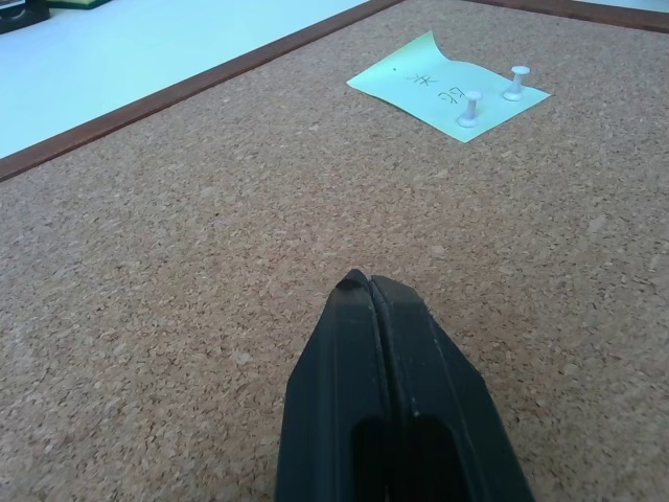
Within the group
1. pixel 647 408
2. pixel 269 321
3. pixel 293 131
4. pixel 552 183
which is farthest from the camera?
pixel 293 131

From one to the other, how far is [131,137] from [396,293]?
16.3cm

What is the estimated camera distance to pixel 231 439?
0.297 ft

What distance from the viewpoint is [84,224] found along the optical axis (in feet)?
0.49

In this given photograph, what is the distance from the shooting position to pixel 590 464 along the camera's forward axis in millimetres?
79

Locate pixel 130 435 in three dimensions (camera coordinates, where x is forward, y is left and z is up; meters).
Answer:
(0.094, 0.047, -0.040)

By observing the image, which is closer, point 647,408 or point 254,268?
point 647,408

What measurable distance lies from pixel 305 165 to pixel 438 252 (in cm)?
6.5

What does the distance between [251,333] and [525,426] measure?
0.07 m

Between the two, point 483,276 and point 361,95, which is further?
point 361,95

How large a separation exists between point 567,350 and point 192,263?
0.350 ft

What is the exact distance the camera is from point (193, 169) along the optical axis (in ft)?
0.54

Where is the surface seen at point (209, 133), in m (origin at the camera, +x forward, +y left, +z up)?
(0.184, 0.056, 0.058)

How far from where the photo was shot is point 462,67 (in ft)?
0.63

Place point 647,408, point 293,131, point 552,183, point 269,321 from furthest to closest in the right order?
1. point 293,131
2. point 552,183
3. point 269,321
4. point 647,408

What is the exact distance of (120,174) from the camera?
170 mm

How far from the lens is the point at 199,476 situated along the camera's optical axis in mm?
86

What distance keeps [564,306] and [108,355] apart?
0.12 metres

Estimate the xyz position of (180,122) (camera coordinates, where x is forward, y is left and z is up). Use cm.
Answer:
(19.4, 7.3, 6.6)

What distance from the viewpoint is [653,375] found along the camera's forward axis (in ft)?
0.29

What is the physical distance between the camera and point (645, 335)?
0.10 m

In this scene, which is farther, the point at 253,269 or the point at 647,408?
the point at 253,269

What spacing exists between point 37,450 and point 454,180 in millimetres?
139
